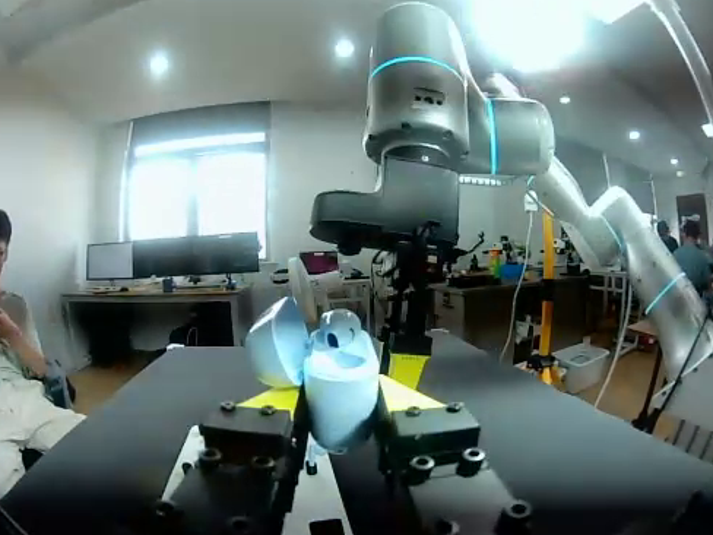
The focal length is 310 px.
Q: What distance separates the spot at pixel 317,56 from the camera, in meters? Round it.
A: Roughly 2.06 m
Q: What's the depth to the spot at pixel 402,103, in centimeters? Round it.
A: Roughly 22 cm
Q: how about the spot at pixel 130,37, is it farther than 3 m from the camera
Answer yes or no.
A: No
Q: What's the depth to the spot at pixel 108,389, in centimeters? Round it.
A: Roughly 159 cm
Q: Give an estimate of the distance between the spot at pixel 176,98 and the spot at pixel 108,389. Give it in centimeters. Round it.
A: Roughly 259 cm
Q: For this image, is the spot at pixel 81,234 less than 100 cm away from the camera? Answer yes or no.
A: No
